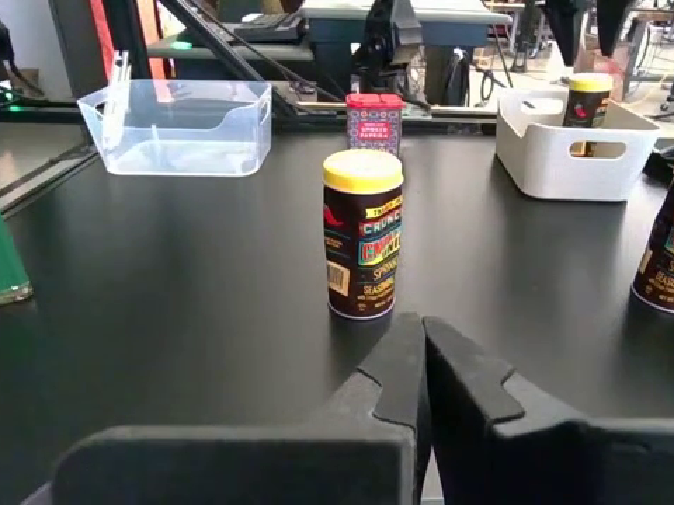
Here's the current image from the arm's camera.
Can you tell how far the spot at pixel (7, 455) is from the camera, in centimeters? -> 24.5 centimeters
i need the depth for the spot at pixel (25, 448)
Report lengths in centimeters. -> 24.8 centimeters
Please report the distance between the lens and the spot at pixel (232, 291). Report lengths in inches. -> 14.4 inches
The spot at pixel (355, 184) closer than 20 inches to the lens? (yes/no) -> Yes
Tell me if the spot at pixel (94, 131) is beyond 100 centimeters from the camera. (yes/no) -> No
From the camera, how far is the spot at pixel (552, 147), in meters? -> 0.467 meters
